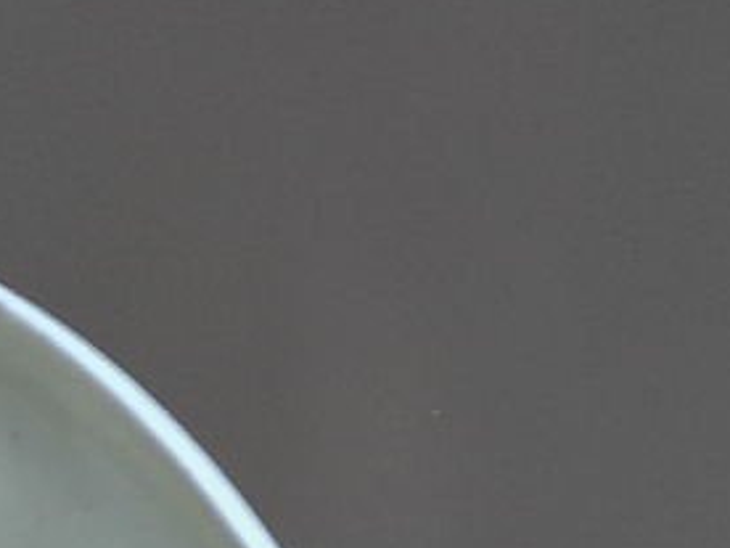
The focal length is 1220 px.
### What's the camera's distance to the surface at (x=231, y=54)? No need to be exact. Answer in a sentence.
I'd estimate 33 cm.

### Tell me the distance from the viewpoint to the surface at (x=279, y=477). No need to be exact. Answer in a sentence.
The surface at (x=279, y=477) sits about 33 cm away.

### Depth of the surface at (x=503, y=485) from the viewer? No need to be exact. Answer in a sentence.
That's 31 cm.

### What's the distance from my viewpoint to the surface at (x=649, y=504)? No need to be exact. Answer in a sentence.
The surface at (x=649, y=504) sits about 30 cm away.

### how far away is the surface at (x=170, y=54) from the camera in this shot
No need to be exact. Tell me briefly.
Estimated at 34 cm.

